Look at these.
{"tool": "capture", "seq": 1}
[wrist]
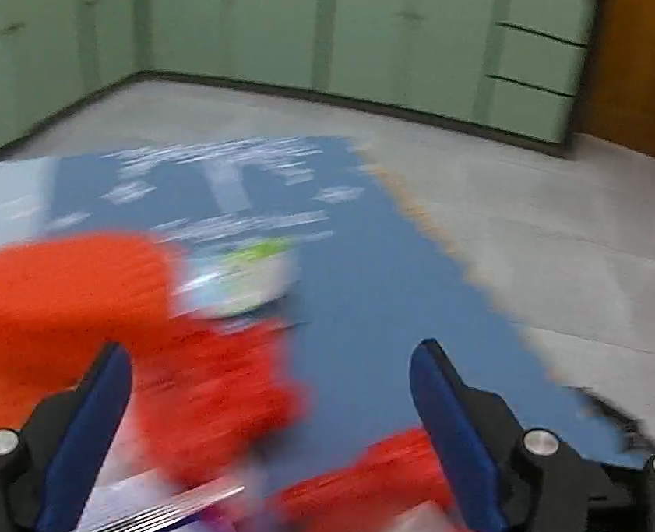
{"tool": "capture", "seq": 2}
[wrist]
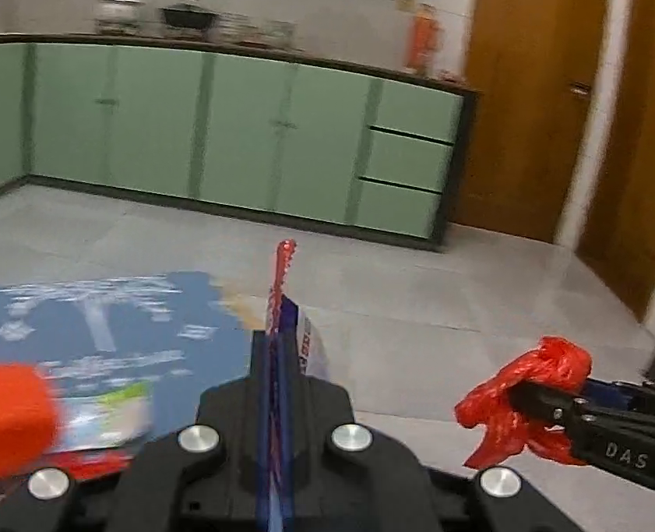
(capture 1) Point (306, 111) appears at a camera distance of 6.6 ft.
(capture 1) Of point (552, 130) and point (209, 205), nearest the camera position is point (209, 205).
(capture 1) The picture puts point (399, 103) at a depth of 6.6 ft.
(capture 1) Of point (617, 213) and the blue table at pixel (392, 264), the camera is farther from point (617, 213).
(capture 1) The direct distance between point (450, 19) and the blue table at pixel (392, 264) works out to 5.8 ft.
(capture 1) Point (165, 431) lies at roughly 0.6 ft from the camera.
